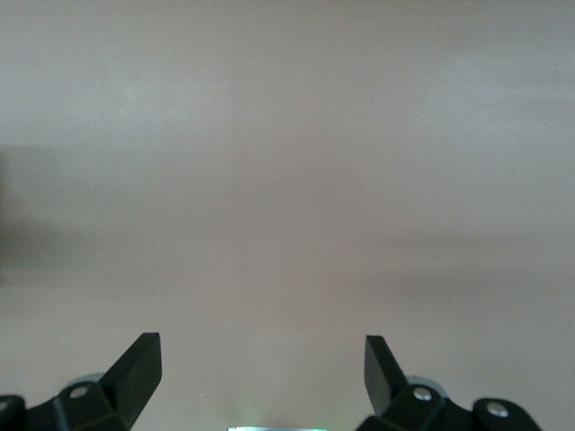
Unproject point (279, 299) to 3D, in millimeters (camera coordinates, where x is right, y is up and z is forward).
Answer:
(-18, -146, 616)

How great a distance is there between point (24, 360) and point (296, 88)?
0.703 metres

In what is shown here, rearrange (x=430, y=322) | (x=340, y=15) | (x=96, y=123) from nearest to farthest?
(x=340, y=15) → (x=96, y=123) → (x=430, y=322)

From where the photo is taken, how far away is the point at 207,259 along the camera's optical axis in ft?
1.990

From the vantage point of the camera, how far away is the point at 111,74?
0.558 meters

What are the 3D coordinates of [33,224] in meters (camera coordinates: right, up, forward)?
(-0.448, -0.014, 0.603)

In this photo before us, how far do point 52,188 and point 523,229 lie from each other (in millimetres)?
808

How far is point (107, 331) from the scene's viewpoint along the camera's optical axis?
634 mm

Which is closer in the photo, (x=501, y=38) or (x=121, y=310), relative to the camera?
(x=501, y=38)

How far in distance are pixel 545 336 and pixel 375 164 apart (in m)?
0.439

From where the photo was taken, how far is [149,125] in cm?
57.1

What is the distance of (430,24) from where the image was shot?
535 millimetres

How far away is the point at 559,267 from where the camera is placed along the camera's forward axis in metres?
0.595

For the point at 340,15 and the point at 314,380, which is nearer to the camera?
the point at 340,15

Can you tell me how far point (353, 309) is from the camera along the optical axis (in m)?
0.616

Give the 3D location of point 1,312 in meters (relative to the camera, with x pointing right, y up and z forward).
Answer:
(-0.528, -0.176, 0.631)

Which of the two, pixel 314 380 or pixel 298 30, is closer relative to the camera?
pixel 298 30

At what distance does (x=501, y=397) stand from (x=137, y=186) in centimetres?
75.7

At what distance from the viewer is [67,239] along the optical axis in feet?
1.988

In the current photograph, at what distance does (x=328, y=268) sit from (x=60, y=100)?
0.527m

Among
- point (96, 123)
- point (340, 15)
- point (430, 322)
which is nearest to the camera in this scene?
point (340, 15)

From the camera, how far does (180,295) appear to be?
619 mm

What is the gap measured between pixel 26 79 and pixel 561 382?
1066mm
